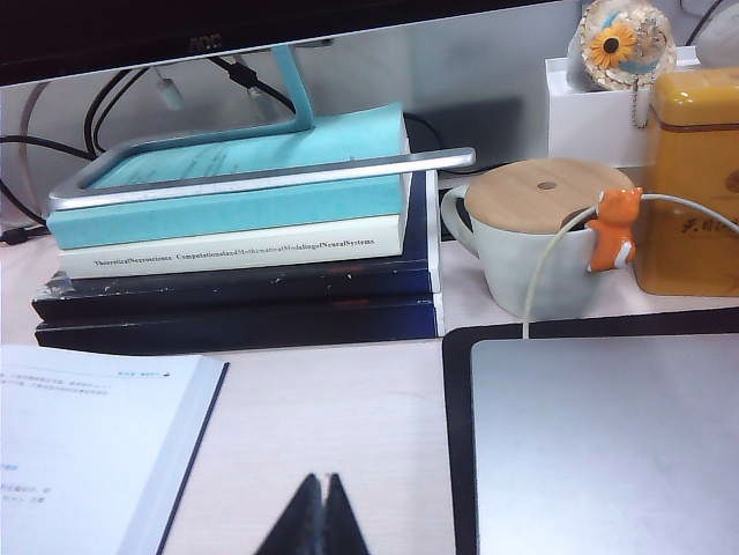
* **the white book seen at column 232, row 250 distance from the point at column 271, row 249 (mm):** 28
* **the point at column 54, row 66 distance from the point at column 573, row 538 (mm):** 431
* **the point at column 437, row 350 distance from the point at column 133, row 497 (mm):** 189
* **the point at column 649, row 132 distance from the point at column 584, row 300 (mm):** 117
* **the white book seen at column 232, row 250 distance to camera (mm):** 365
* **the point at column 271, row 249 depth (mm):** 362
